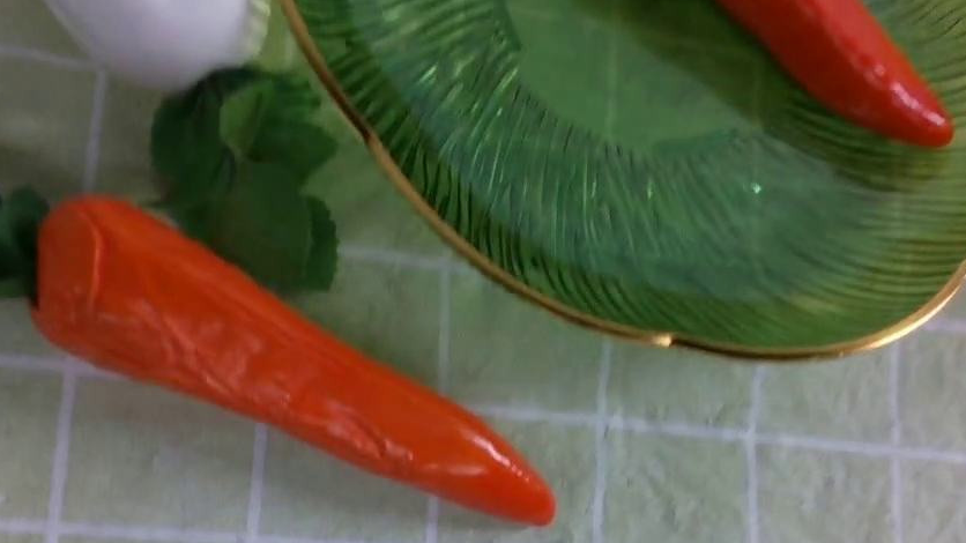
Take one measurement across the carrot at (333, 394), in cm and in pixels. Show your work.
True span: about 14.2 cm
Edge pixels: (39, 247), (554, 505)
Apparent span = sqrt((554 - 39)^2 + (505 - 247)^2) = 576 px
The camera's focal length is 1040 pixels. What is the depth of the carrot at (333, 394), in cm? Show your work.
Distance = focal length * true span / apparent span = 1040 * 14.2 / 576 = 25.6 cm
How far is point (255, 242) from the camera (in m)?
0.26
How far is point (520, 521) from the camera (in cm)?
27.8
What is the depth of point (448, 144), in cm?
29.1
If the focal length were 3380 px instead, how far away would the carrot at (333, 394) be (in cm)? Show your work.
Distance = focal length * true span / apparent span = 3380 * 14.2 / 576 = 83.3 cm
